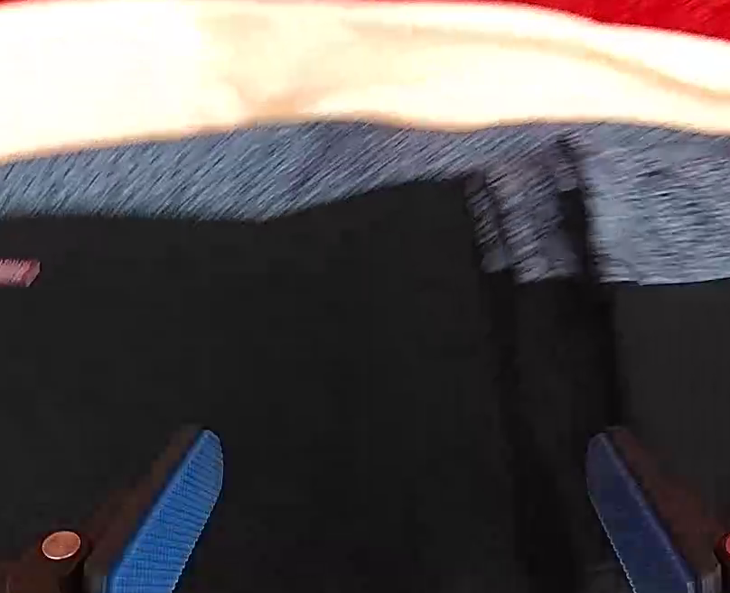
> What's the camera depth reading for the surface at [519, 339]? (Unit: centimetres) Number only.
18
> Okay, the surface at [454, 432] versus the surface at [86, 105]: which one's closer to the camera?
surface at [454, 432]
> what depth is the surface at [408, 80] at
(Unit: centimetres) Number only.
21
> What's the camera's distance to the surface at [82, 495]? (Unit: centimetres) Number only.
16
> Could you tell me how far apart the surface at [408, 80] and the surface at [423, 163] really are? (Unit: centimetres) Number only.
4
> Give me the range from the camera to the surface at [609, 14]. (Unit: centimetres) Number only.
20
> Compute the depth of the surface at [423, 163] in camera coordinates. (Unit: centimetres) Number only.
21
